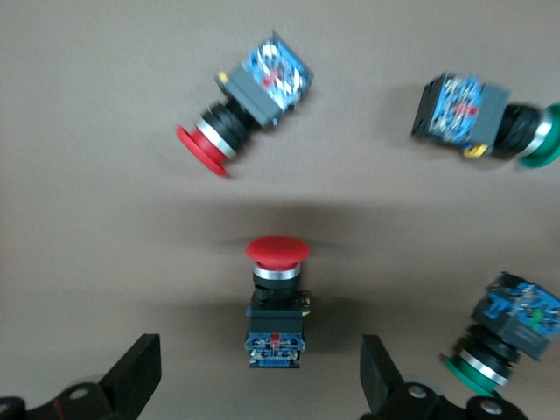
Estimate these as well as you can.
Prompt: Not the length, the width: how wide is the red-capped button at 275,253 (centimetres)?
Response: roughly 3.7 cm

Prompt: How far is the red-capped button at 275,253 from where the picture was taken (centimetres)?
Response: roughly 19.7 cm

